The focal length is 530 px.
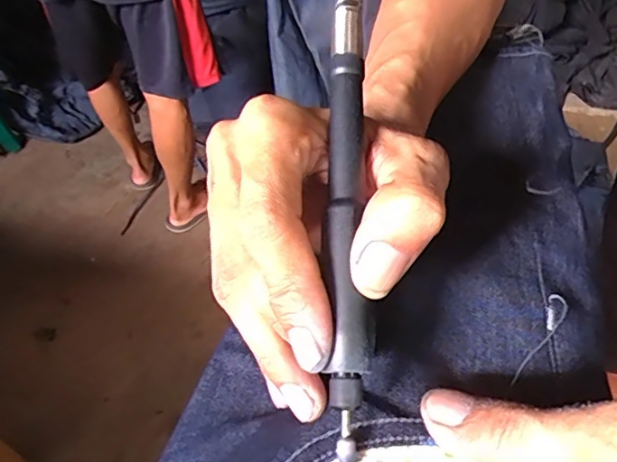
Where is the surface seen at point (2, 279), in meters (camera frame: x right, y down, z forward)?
(-0.837, 0.130, 1.533)

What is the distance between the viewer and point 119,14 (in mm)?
1143

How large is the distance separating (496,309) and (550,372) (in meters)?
0.03

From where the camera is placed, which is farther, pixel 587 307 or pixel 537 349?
pixel 587 307

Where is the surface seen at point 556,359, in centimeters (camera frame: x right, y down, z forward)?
(9.5, 4.9, 19.9)

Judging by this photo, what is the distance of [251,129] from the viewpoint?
7.49 inches

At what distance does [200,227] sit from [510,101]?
1385 millimetres

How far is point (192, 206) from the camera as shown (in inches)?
63.49

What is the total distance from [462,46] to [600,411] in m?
0.25

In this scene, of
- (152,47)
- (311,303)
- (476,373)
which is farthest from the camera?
(152,47)

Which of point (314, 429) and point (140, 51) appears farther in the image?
point (140, 51)

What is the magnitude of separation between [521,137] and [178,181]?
4.310ft

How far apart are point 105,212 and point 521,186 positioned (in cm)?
162.3

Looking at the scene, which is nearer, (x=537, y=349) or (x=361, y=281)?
(x=361, y=281)

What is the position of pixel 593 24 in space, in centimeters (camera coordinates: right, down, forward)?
(102.6, -74.3, 181.0)

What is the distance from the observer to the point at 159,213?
1716 millimetres

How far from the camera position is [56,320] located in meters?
1.42

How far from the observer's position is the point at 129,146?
1712mm

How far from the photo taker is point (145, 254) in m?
1.58

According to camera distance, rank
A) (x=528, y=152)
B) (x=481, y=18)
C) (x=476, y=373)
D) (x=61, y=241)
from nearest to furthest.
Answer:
1. (x=476, y=373)
2. (x=528, y=152)
3. (x=481, y=18)
4. (x=61, y=241)

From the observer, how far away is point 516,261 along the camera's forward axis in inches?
9.40

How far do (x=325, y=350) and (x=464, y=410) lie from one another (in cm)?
4.9

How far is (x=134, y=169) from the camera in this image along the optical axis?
1.77 meters
